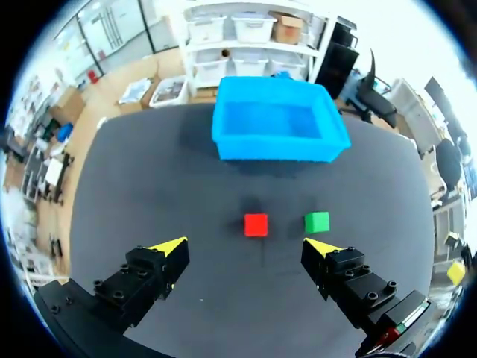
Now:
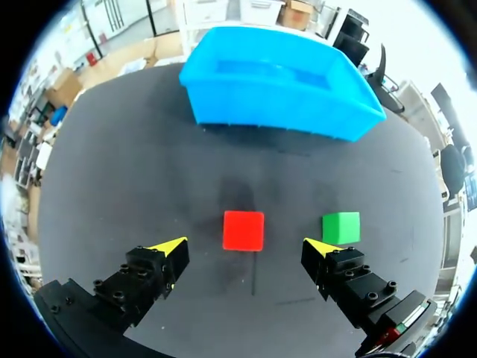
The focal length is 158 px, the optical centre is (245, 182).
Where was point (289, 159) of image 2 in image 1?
[282, 180]
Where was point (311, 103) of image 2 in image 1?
[294, 145]
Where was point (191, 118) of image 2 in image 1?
[215, 154]
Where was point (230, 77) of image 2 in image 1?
[244, 136]
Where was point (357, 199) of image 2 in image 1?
[331, 203]
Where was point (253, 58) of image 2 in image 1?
[254, 100]
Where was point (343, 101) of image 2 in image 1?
[315, 142]
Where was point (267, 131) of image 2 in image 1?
[267, 162]
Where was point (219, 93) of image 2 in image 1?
[237, 144]
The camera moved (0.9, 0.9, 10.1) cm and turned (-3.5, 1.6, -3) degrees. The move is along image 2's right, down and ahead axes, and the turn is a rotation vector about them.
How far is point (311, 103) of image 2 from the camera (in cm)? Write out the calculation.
Same point in image 1: (294, 145)
Lens distortion: too large to triangulate
Estimated depth ≈ 12.9 cm
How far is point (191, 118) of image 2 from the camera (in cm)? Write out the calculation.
Same point in image 1: (215, 154)
Lens distortion: too large to triangulate
Estimated depth ≈ 17.2 cm
